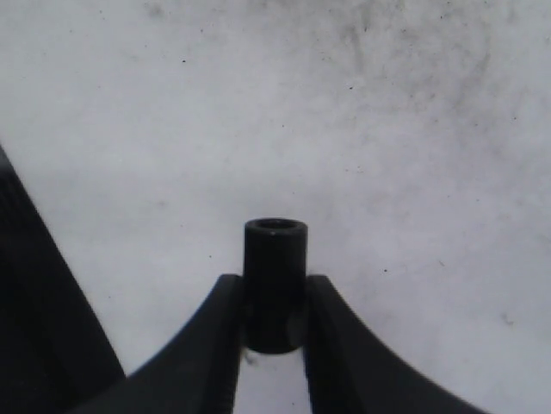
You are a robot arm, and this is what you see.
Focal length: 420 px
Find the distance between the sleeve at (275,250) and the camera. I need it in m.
0.110 metres or so.
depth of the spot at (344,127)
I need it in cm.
The depth is 28.1 centimetres.
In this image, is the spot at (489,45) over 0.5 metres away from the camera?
No.
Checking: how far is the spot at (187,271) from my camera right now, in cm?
Its depth is about 27.8 centimetres.
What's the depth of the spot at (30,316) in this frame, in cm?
Somewhere near 26.3 centimetres.
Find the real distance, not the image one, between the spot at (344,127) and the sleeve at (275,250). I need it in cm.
18.6 centimetres
